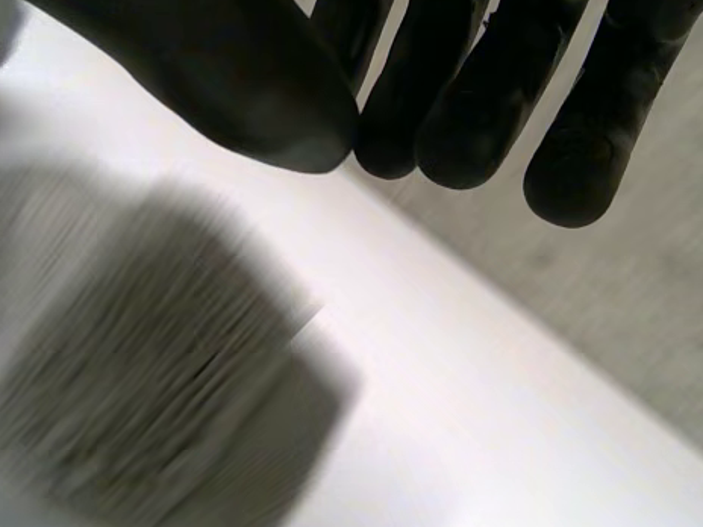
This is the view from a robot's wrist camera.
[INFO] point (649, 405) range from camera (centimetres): 68.3
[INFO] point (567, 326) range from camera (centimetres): 71.9
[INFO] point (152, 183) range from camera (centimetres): 54.6
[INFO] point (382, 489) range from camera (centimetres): 34.4
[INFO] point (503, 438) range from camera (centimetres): 46.2
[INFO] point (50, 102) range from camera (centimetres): 58.3
